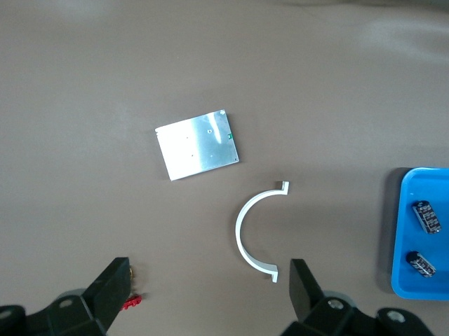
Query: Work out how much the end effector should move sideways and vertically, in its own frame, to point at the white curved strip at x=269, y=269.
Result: Right 9.3 centimeters and down 16.3 centimeters
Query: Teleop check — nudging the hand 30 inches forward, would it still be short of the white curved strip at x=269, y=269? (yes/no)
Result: No
